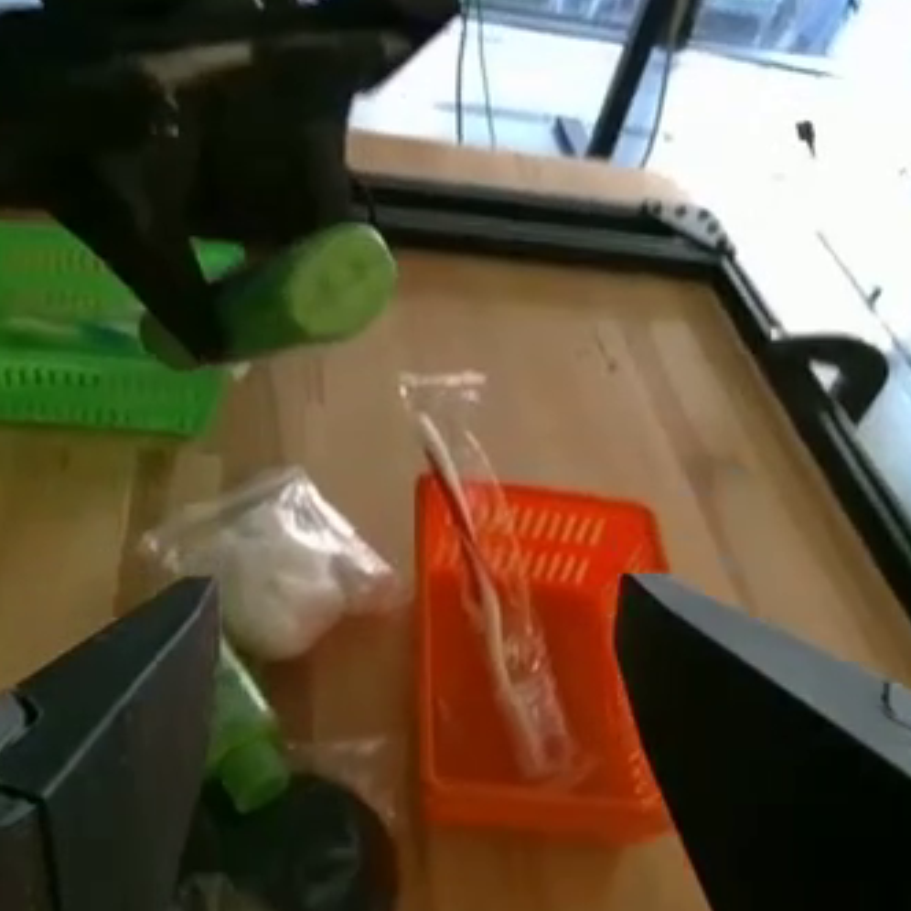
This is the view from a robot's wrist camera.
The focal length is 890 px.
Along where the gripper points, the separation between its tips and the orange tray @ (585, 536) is 11.1 in.
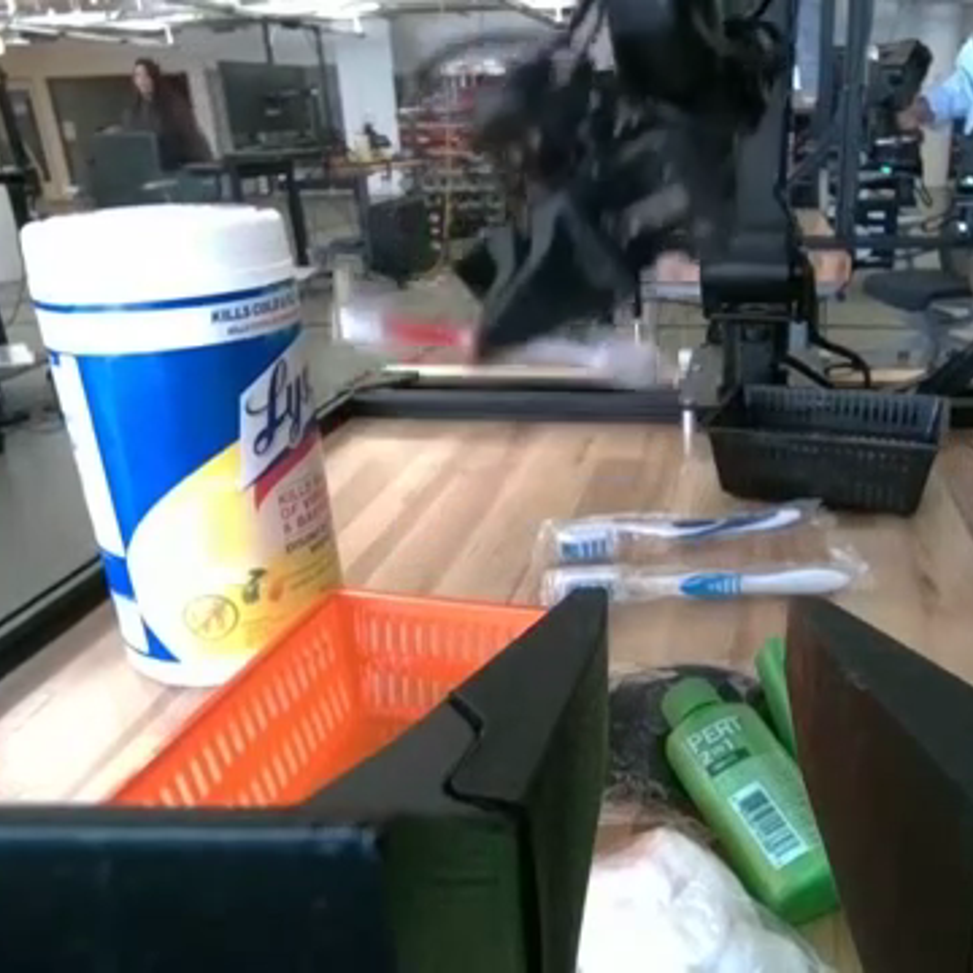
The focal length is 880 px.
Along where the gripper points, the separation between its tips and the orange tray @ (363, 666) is 9.3 in.
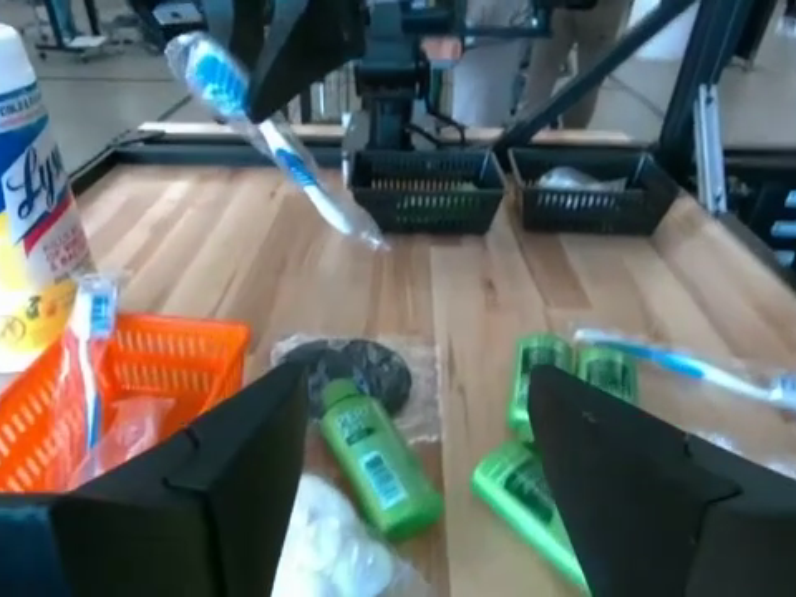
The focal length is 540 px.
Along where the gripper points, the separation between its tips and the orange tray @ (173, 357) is 8.5 in.
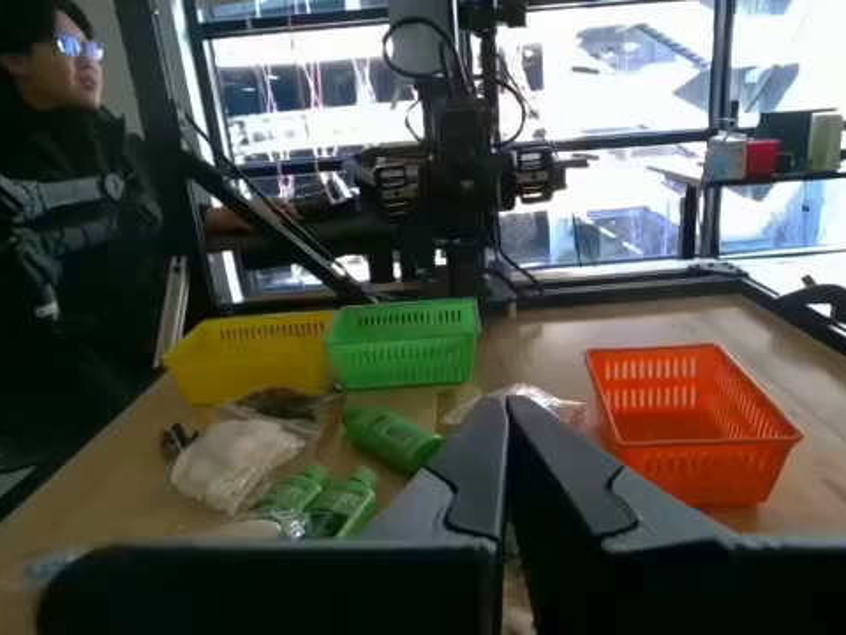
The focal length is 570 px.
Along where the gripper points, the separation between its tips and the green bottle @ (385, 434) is 11.2 in.
